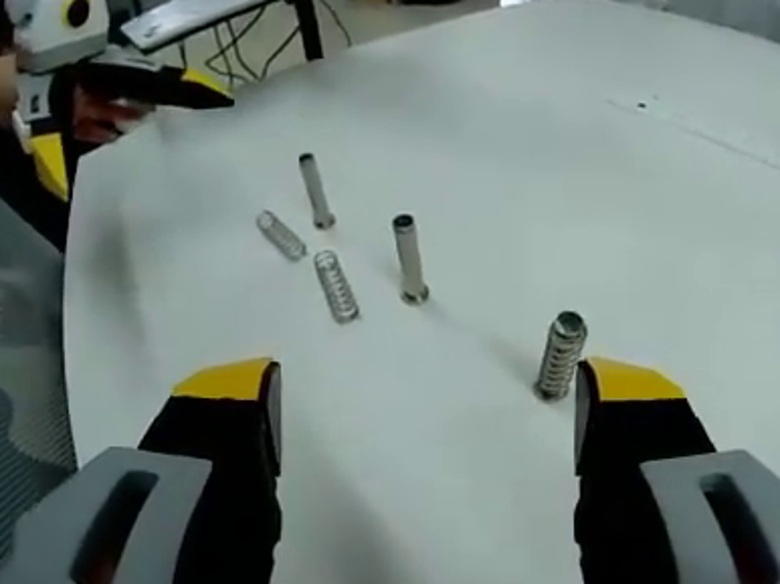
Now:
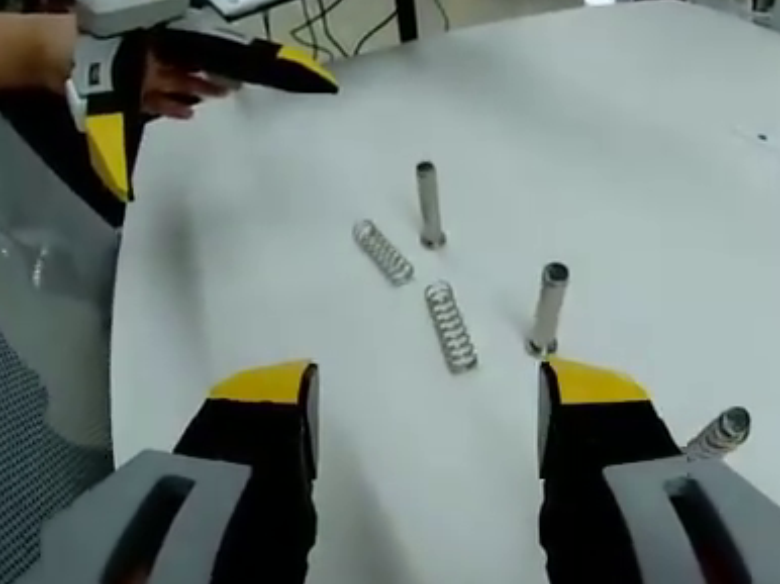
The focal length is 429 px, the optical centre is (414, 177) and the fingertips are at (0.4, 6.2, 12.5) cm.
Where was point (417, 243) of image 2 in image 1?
[311, 226]
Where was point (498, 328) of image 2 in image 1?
[378, 284]
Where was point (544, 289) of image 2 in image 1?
[397, 238]
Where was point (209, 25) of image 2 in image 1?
[123, 57]
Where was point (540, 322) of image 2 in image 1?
[405, 271]
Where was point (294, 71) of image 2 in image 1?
[195, 90]
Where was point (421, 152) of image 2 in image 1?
[308, 148]
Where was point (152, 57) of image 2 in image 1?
[80, 91]
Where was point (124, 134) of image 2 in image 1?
[63, 151]
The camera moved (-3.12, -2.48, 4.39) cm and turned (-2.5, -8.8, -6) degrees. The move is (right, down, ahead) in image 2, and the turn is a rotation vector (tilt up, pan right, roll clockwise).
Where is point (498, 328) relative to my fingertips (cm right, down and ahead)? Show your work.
Match in image 1: (378, 284)
Lens distortion: too large to triangulate
Depth ≈ 21.5 cm
Right of the camera ≈ 4.5 cm
Down from the camera ≈ 8.1 cm
Offset = (right, down, depth) - fingertips = (4.5, 8.1, 21.5) - (0.4, 6.2, 12.5) = (4.1, 1.9, 9.0) cm
If I closed now, would that point be between the fingertips? no
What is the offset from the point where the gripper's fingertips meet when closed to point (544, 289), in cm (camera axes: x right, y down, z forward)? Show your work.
Match in image 1: (397, 238)
Lens distortion: too large to triangulate
Depth ≈ 17.2 cm
Right of the camera ≈ 5.5 cm
Down from the camera ≈ 4.8 cm
Offset = (right, down, depth) - fingertips = (5.5, 4.8, 17.2) - (0.4, 6.2, 12.5) = (5.1, -1.4, 4.7) cm
If I closed now, would that point be between the fingertips? no
